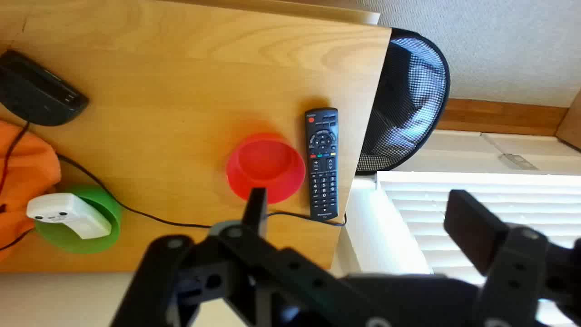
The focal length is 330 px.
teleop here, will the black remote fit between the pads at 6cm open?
Yes
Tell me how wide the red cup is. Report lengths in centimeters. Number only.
11.5
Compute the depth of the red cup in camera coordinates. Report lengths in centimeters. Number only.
54.6
